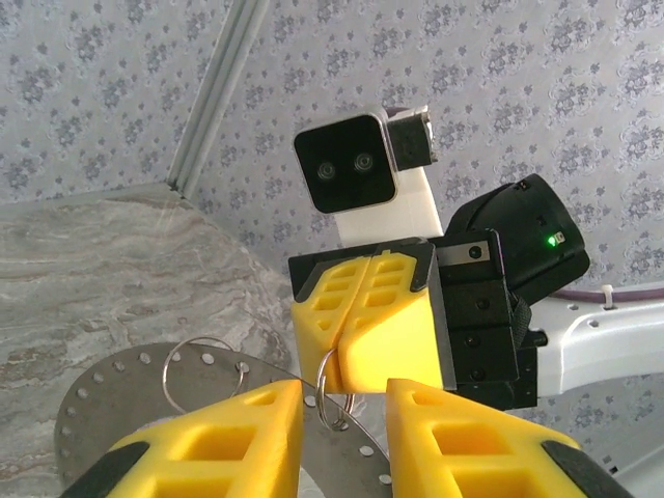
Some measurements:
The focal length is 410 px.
Now determine: the surface at (601, 50) or the surface at (177, 430), which is farther from the camera?
A: the surface at (601, 50)
B: the surface at (177, 430)

A: the surface at (601, 50)

From where the camera stands, is the surface at (433, 264) or the surface at (167, 471) closer?
A: the surface at (433, 264)
B: the surface at (167, 471)

B: the surface at (167, 471)

How far from the camera would you say the surface at (350, 95) is?
A: 56.2 inches
B: 27.6 inches
C: 114.5 inches
D: 13.6 inches

B: 27.6 inches

Measure the straight-line distance from the surface at (177, 430) to the surface at (350, 95).
A: 13.6 inches
B: 27.6 inches
C: 19.4 inches
D: 9.5 inches

B: 27.6 inches

Which sits closer to the camera, the surface at (86, 264) or the surface at (525, 353), in this frame?
A: the surface at (86, 264)
B: the surface at (525, 353)

B: the surface at (525, 353)

Tell me the distance between the surface at (525, 353) and the surface at (433, 264).
A: 6.0 inches
B: 59.2 inches
C: 27.5 inches
D: 12.8 inches

A: 6.0 inches

